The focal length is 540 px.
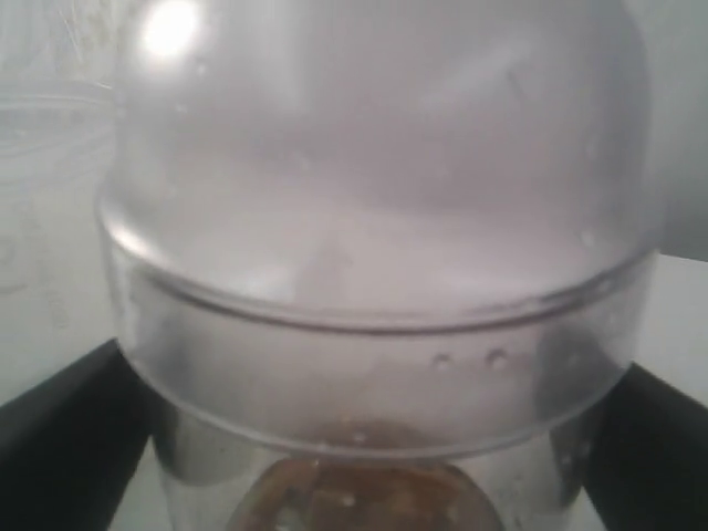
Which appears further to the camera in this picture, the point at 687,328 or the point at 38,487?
the point at 687,328

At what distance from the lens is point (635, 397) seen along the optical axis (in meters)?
0.093

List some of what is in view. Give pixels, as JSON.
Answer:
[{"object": "measuring cup", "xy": [376, 221]}]

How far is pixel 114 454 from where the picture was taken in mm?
102

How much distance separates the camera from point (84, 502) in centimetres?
9.2

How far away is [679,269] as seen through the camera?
361mm

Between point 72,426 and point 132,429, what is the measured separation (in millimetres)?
22

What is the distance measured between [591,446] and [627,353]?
0.631ft

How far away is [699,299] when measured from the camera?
327mm

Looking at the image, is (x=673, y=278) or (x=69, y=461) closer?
(x=69, y=461)

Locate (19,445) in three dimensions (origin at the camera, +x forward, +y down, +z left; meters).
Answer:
(0.074, 0.027, 0.045)

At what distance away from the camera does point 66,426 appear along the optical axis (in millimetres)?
86

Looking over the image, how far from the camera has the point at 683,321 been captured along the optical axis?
306 millimetres

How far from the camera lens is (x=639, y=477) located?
0.092 meters

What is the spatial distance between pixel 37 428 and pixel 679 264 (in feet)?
1.279

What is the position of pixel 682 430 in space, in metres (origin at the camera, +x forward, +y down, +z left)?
(0.082, 0.028, -0.049)

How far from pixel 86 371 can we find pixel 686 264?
381 millimetres
